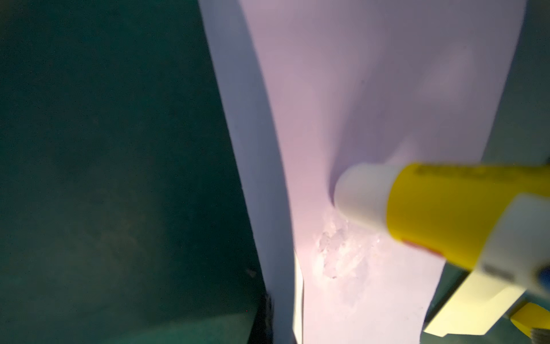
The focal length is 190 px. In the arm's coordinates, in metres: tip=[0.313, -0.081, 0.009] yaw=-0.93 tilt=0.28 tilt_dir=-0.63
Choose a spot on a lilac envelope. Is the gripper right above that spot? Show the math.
Lilac envelope: at (357, 89)
Going straight down, the gripper lands at: (272, 293)
Offset right in the picture ~ 0.033 m
Offset up in the picture ~ 0.085 m
Picture right, in the arm's axes = (cos(yaw), sin(yaw)) = (cos(-0.93), sin(-0.93)) = (0.598, -0.802)
Picture up, in the arm's axes = (-sin(yaw), cos(yaw)) = (0.802, 0.598)
Move = offset right * picture right + offset up * picture up = 0.033 * (0.598, -0.802) + 0.085 * (0.802, 0.598) = (0.088, 0.024) m
Goal = tip + move = (0.313, -0.081) + (0.088, 0.024) = (0.401, -0.057) m
Distance to move = sqrt(0.088**2 + 0.024**2) = 0.091 m
Lined up (within 0.02 m)? 0.091 >= 0.02, so no
